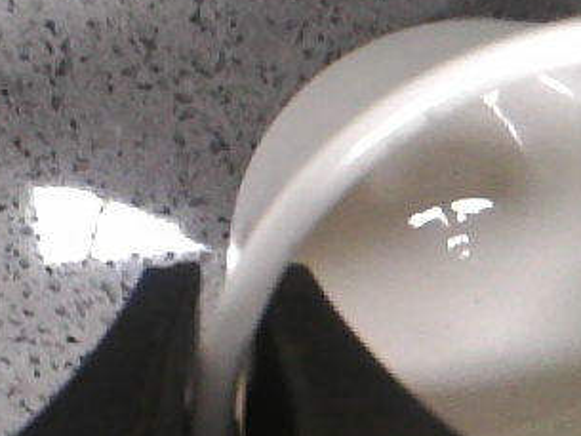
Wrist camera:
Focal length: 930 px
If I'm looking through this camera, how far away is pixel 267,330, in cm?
10.1cm.
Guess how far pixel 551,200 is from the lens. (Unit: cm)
Somewhere near 18.7cm.
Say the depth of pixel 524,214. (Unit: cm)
18.8cm or so.
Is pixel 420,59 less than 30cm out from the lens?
Yep
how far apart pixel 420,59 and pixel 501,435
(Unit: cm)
roughly 7.8cm
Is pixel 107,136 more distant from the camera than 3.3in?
Yep
